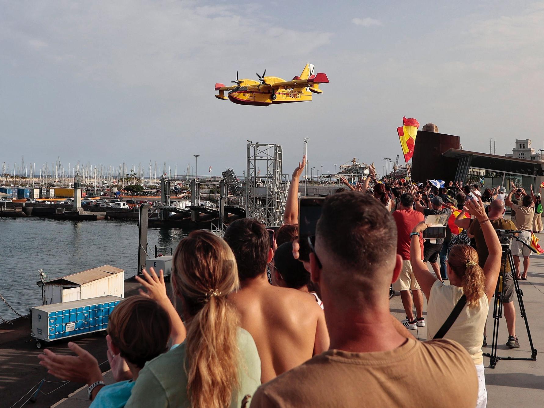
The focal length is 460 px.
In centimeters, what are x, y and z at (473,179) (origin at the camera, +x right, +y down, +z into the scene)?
(2035, -247, 4652)

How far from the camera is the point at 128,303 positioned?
6.69 feet

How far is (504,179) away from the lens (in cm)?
3457

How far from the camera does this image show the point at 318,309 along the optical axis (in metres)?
2.74

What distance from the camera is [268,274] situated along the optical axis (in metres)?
5.54

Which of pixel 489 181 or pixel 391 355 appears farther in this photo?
pixel 489 181

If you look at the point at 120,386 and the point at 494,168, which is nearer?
the point at 120,386

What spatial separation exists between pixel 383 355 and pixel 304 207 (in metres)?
1.51

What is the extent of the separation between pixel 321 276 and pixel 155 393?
0.86m

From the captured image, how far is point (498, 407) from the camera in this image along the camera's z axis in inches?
174

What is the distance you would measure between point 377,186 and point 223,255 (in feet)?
17.2

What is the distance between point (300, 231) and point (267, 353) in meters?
0.71

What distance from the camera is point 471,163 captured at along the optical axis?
40.0 meters

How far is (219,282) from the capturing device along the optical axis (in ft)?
7.08

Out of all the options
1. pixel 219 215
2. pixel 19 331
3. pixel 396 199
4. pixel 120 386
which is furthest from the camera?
pixel 219 215

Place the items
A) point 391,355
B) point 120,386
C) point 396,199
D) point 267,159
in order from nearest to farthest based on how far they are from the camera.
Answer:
point 391,355, point 120,386, point 396,199, point 267,159

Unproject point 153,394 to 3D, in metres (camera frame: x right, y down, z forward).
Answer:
(-0.47, 0.76, 1.81)

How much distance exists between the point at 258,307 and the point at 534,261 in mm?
11918

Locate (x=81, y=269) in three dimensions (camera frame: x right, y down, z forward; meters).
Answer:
(-15.57, 5.37, 36.86)

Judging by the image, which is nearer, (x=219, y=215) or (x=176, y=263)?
(x=176, y=263)

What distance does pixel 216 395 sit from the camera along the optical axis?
1.91 meters

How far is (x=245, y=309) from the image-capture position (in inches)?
101

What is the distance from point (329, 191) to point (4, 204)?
5762cm
